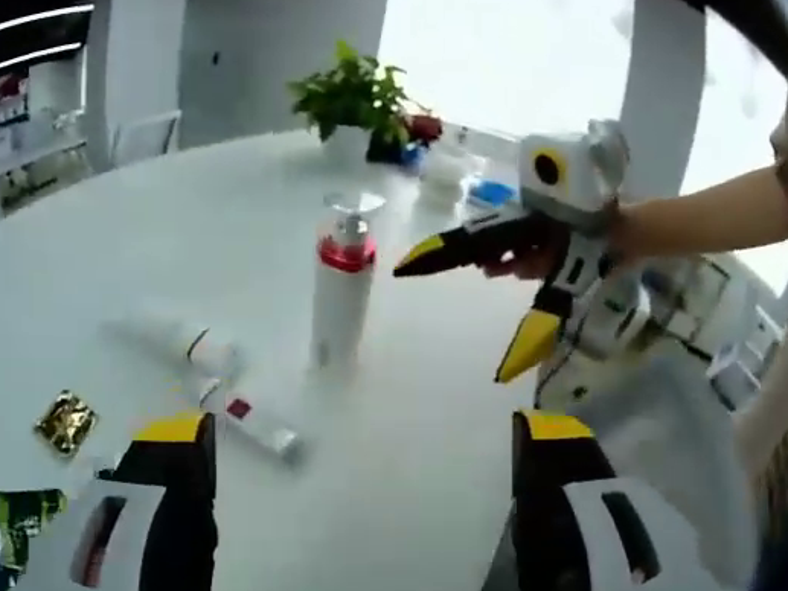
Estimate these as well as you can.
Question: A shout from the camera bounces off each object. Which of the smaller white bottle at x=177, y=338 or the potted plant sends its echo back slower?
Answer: The potted plant.

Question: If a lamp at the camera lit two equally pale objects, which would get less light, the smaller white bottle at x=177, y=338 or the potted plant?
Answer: The potted plant.

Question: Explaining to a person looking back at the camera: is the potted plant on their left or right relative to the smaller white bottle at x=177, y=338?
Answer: Left.

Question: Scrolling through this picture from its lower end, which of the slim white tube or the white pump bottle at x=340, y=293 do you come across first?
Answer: The slim white tube.

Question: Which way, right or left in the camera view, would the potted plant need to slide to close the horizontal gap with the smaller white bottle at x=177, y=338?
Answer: Left.

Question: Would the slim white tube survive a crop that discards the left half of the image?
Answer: No.

